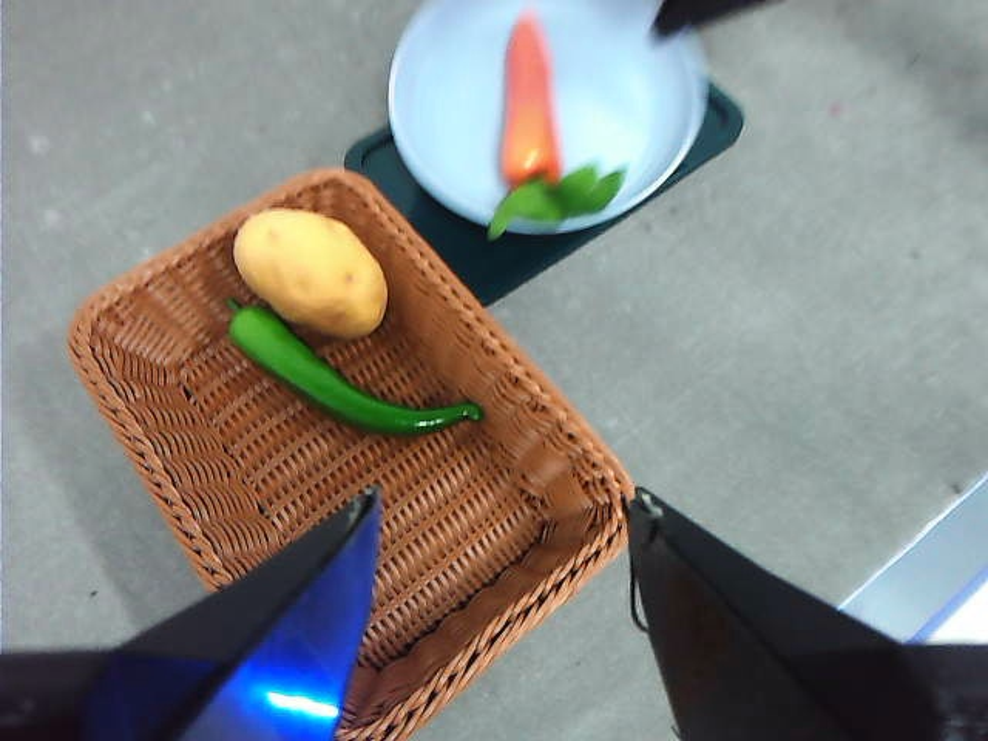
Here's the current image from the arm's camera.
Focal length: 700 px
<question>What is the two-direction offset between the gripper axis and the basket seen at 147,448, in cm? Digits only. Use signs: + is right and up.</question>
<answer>(-18.5, -9.3)</answer>
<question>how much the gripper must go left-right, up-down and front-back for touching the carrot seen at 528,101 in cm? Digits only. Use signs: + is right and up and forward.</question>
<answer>(1.5, 7.6, 43.9)</answer>
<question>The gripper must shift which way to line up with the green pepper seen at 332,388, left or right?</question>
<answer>left</answer>
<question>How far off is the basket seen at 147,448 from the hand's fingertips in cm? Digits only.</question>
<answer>30.3</answer>
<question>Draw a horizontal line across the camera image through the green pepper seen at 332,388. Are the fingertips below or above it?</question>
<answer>below</answer>
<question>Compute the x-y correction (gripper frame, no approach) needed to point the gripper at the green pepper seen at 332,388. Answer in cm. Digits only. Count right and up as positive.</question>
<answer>(-10.0, -7.8)</answer>
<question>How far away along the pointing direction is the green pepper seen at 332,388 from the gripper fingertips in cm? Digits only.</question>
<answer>26.7</answer>
